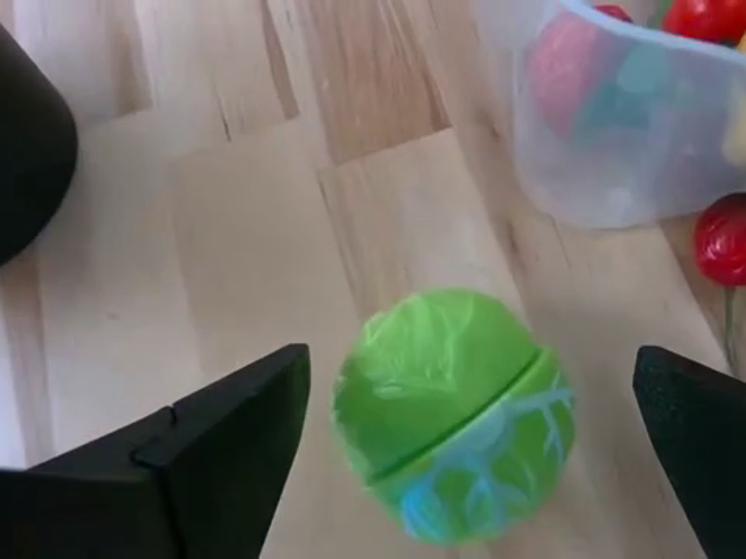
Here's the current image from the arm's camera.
In this photo, the way the black pot at pixel (5,117) must go, left or right, to reach the green ball is right.
The way the green ball must go, vertically in the frame, to land at the black pot at pixel (5,117) is up.
